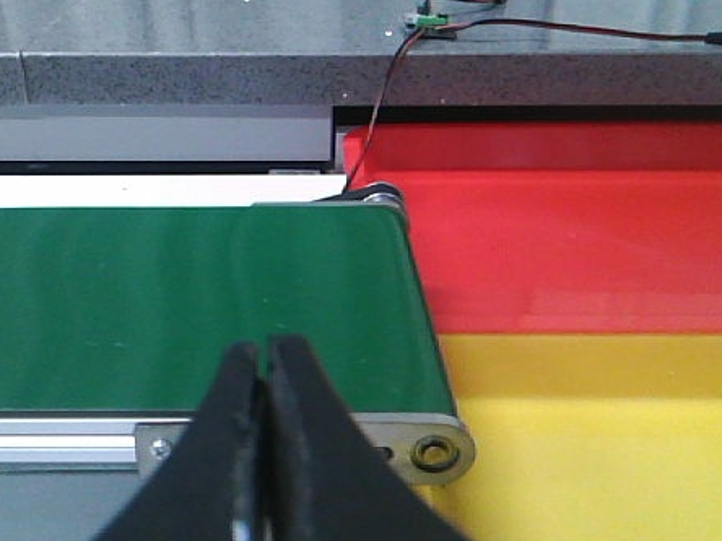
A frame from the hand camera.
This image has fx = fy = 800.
Question: With respect to the gripper, is the red tray at column 576, row 226 located on the left or on the right?
Answer: right

Question: With respect to the gripper, is the yellow tray at column 626, row 471 located on the left or on the right?
Answer: right

Question: How far away along the pointing direction is the red tray at column 576, row 226 from the gripper fingertips in cm?
Answer: 38

Question: After going 30 cm forward, am I still short of the yellow tray at column 626, row 471? (yes/no)
Answer: No

